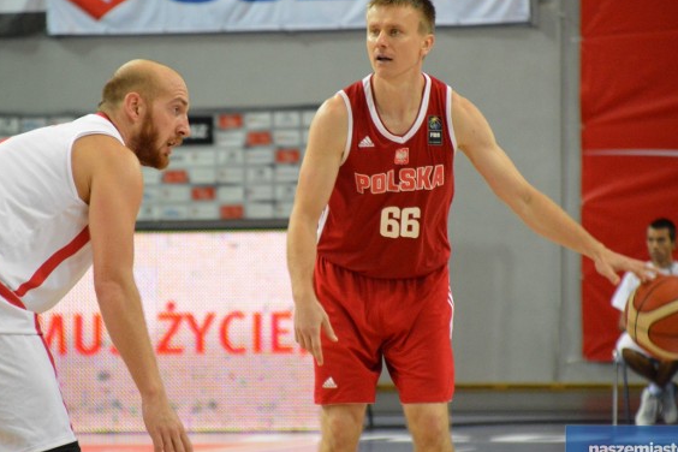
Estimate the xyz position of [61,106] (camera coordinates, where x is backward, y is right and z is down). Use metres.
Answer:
(-18.46, -2.38, -1.03)

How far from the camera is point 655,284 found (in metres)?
10.9

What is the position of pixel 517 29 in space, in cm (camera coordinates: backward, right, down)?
(-1781, 148, -163)

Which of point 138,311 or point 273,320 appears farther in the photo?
point 273,320

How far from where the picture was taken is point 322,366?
7.97m

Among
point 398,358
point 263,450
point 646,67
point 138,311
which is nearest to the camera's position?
point 138,311

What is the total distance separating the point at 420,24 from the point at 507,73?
991 centimetres

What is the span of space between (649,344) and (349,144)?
7.63ft

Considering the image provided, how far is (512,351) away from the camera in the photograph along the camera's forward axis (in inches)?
701

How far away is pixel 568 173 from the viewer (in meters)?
17.8

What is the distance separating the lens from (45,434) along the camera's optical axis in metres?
4.94

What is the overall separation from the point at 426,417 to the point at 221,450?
637cm

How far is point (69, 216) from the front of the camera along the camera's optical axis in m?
5.24

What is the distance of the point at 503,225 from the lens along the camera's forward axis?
17.9m

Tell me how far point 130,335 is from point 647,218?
498 inches

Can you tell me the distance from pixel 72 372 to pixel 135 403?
1.83ft

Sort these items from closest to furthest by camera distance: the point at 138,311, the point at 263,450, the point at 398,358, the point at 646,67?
the point at 138,311
the point at 398,358
the point at 263,450
the point at 646,67

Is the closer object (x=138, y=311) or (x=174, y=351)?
(x=138, y=311)

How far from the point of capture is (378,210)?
8047 mm

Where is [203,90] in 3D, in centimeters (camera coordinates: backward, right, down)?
(-1831, -115, -115)

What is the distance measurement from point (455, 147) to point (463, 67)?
990cm

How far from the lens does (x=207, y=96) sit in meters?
18.3
